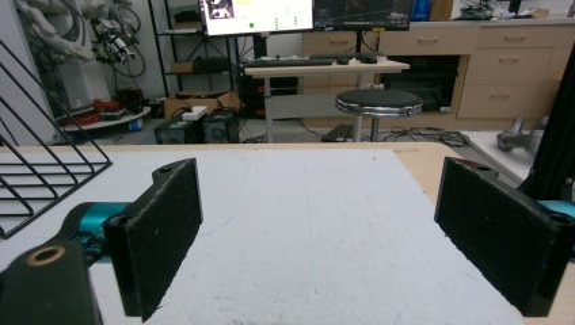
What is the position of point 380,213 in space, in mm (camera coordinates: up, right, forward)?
(-49, 87, 276)

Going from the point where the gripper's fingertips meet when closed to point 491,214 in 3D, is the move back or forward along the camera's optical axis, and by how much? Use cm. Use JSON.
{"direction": "back", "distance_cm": 3.4}

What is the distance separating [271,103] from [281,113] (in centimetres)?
8.8

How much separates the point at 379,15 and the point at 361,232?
5.552ft

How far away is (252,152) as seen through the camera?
16.56 inches

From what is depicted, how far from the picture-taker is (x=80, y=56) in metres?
2.370

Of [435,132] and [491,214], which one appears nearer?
[491,214]

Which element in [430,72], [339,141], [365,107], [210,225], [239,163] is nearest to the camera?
[210,225]

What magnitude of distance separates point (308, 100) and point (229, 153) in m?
1.522

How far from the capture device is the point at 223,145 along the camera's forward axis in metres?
0.507

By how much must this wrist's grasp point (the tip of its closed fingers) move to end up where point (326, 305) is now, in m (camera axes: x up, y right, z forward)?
(-0.084, 0.015, 0.072)

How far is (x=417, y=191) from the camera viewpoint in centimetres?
31.1

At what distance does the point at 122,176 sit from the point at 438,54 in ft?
8.166

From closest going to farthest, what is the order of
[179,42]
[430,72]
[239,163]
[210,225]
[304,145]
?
1. [210,225]
2. [239,163]
3. [304,145]
4. [430,72]
5. [179,42]

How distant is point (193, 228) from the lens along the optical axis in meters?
0.095

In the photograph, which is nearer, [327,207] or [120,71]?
[327,207]

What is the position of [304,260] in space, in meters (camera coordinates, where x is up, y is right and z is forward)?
(-0.075, 0.012, 0.221)

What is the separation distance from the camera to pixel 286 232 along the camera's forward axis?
254 millimetres

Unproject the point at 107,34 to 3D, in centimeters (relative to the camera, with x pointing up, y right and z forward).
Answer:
(111.9, -158.4, 257.2)

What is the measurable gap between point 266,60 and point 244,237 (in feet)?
4.850

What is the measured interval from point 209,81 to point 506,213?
11.035 feet

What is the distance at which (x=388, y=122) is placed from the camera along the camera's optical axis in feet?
8.432

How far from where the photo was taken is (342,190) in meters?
0.318

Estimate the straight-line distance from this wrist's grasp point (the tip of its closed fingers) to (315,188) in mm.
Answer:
211

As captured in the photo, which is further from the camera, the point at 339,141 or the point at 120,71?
the point at 120,71

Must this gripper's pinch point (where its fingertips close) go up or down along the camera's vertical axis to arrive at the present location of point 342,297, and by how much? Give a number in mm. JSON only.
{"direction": "down", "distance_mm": 81}

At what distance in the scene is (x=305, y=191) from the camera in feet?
1.036
